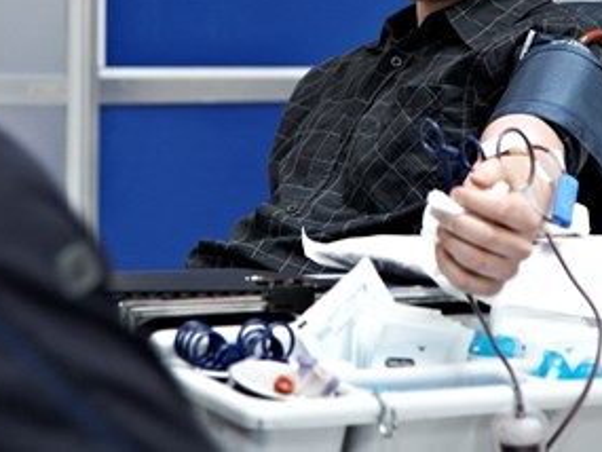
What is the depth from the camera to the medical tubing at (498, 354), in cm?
121.3
